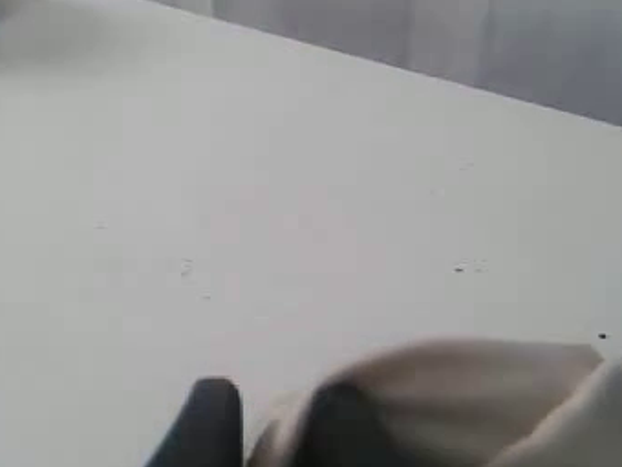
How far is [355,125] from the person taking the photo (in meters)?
0.50

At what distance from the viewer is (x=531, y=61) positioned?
576 mm

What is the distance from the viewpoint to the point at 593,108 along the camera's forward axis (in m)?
0.58

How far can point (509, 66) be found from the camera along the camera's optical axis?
0.58 meters

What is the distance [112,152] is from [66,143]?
0.087ft

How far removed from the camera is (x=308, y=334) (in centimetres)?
36.0

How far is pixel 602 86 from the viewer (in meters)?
0.57

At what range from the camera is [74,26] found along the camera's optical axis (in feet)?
1.90

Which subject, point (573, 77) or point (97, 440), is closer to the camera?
point (97, 440)

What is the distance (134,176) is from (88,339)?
0.12 metres

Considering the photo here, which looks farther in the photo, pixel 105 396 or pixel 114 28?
pixel 114 28

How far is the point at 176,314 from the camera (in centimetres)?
36.5

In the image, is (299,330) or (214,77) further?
(214,77)

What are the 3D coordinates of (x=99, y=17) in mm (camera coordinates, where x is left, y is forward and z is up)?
(141, 592, 144)

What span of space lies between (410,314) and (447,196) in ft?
0.30

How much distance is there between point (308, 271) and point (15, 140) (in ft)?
0.60

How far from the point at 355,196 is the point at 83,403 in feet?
0.57

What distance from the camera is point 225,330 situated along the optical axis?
0.36 meters

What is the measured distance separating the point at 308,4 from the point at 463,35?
0.11 meters

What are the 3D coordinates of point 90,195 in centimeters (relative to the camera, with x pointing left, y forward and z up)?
(10.6, 42.9, 1.9)

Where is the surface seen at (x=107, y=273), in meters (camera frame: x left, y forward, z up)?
(0.088, 0.384, -0.017)
